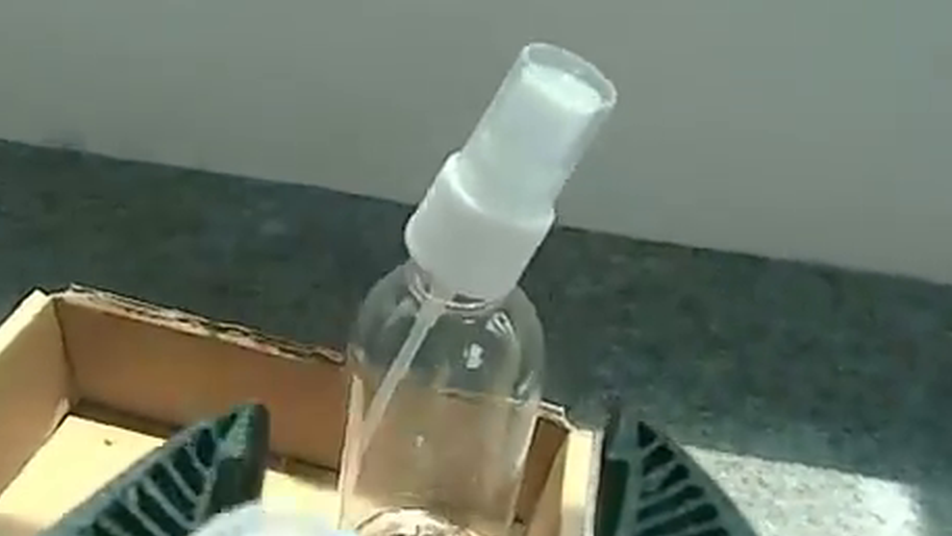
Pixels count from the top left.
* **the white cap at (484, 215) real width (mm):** 18
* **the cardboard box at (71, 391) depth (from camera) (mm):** 279
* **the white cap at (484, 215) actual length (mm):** 47
